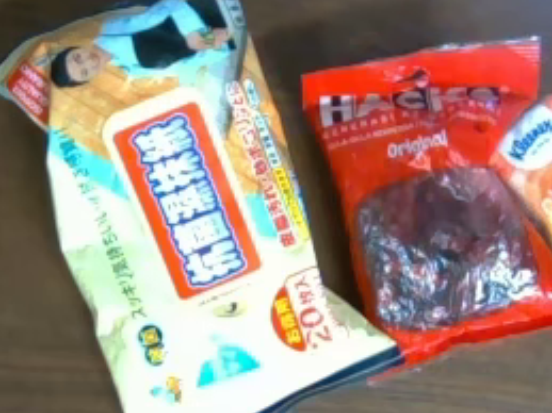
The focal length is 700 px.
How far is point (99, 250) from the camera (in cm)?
32.6
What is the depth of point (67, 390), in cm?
34.6
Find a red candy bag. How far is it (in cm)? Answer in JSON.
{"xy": [463, 282], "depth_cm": 32.6}
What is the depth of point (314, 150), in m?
0.368
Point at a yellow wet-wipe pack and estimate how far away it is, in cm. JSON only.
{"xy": [231, 335], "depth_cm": 32.9}
